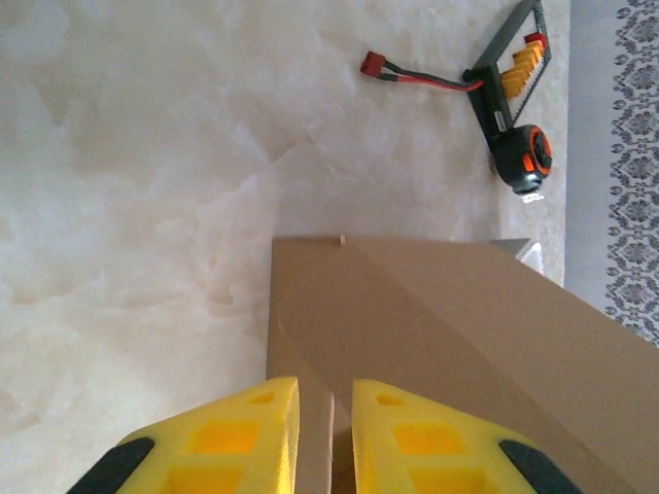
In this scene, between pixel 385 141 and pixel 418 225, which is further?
pixel 418 225

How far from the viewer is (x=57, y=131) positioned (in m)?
0.143

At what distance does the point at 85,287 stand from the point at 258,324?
0.084 metres

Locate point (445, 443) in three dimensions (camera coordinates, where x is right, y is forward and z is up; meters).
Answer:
(0.021, 0.070, -0.034)

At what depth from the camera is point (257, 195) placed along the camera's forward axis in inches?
8.02

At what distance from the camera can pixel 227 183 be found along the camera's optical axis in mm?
191

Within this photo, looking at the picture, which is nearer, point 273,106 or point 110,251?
point 110,251

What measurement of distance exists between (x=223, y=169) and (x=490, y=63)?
26.6cm

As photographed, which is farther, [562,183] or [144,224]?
[562,183]

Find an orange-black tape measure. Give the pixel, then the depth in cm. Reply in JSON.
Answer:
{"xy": [530, 159], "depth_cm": 35.4}

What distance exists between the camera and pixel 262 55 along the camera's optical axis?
0.656 feet

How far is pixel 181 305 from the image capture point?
179 mm

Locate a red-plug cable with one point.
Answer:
[412, 75]

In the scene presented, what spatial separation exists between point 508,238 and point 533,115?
0.150 metres

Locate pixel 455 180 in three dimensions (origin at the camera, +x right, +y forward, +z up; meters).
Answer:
(0.112, 0.340, 0.059)

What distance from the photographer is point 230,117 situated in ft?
0.624

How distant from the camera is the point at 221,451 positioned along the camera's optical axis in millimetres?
73

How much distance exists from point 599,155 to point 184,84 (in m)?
0.623

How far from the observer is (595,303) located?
0.613 m
